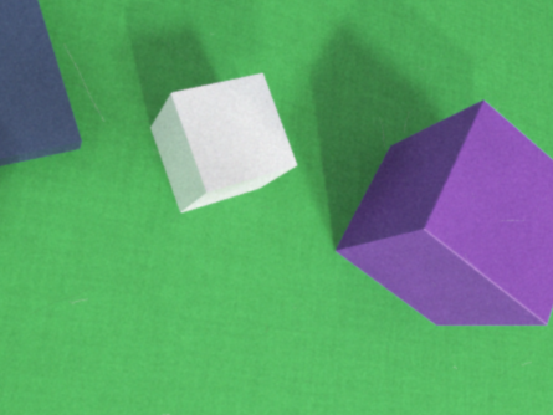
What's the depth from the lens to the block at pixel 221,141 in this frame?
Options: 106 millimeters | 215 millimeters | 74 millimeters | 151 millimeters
151 millimeters
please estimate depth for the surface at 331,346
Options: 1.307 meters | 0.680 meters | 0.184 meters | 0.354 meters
0.184 meters
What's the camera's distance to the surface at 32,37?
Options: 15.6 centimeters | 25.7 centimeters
15.6 centimeters
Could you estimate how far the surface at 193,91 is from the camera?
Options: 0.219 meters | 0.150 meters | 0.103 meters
0.150 meters
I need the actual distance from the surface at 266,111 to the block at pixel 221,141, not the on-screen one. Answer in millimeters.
17 millimeters
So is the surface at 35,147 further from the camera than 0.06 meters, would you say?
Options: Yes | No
Yes
